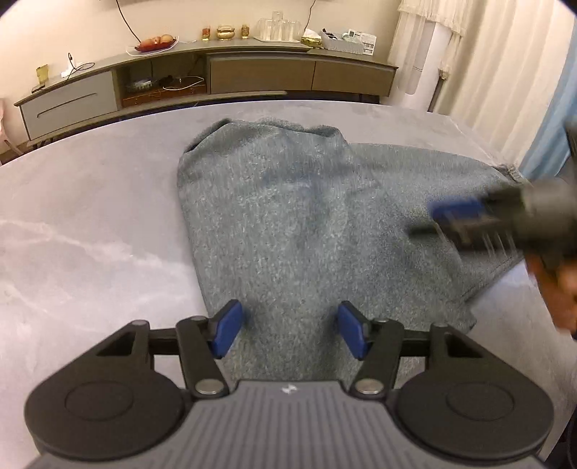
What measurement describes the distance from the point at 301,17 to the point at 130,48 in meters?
1.057

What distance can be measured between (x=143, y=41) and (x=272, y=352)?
163.2cm

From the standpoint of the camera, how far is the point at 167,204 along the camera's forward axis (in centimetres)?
23.9

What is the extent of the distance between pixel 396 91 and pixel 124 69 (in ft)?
5.499

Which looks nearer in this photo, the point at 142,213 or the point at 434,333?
the point at 434,333

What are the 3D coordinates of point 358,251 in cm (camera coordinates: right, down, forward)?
(4.7, 0.4, 18.4)

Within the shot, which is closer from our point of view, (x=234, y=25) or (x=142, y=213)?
(x=142, y=213)

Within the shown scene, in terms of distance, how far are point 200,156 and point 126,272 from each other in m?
0.117

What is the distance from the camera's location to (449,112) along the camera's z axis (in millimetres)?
1541

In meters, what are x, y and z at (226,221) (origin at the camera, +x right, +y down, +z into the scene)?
(-0.043, -0.016, 0.179)

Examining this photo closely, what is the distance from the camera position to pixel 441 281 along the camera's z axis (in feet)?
0.615

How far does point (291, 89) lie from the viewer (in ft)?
4.285

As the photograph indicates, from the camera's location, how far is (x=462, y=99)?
137.9cm

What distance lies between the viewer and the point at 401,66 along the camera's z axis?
1.367m

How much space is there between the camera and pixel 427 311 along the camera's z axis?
169mm

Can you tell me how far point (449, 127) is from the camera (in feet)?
1.780

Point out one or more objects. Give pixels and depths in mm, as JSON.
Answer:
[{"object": "grey-green knit garment", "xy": [289, 231], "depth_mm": 176}, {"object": "long low sideboard", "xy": [252, 72], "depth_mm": 1163}]

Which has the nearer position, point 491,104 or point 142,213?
point 142,213
